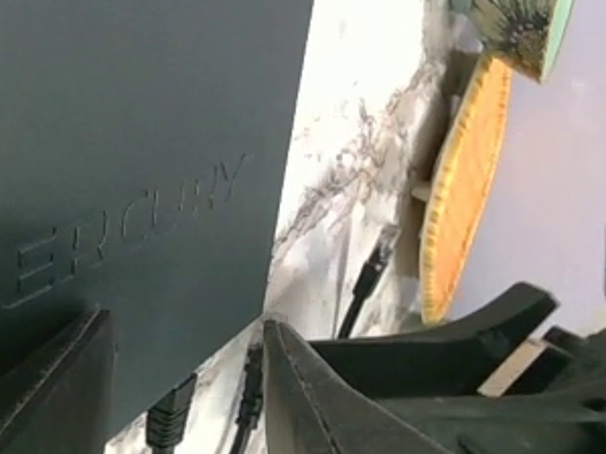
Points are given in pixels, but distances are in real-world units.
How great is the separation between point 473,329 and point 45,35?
260mm

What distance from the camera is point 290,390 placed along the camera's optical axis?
0.106 metres

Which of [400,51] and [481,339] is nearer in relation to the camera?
[481,339]

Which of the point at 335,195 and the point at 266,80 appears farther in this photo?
the point at 335,195

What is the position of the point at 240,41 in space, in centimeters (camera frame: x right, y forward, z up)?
(-1.4, 17.5, 4.1)

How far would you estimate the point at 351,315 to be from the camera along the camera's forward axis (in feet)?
1.401

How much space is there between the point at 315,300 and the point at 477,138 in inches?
10.03

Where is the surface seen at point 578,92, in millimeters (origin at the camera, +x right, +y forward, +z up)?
(219, 669, 108)

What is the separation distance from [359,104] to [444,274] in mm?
281

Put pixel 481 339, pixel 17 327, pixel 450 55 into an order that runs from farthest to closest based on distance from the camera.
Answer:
pixel 450 55, pixel 481 339, pixel 17 327

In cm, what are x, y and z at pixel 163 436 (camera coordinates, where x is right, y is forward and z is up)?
(-4.1, 23.1, -6.2)

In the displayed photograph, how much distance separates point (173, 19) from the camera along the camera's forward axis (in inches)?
5.73

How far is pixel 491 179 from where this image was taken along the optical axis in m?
0.708

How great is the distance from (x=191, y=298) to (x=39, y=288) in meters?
0.063

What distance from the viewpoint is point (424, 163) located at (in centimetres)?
54.4

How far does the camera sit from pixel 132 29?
133mm

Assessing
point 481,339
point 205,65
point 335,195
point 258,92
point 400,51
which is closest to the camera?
point 205,65

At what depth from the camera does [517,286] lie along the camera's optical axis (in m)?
0.361

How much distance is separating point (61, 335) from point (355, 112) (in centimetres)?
25.5

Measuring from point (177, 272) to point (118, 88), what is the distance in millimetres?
54

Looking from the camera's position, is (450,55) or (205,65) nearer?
(205,65)

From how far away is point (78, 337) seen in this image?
0.129 m

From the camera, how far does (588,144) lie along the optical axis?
67.6 cm
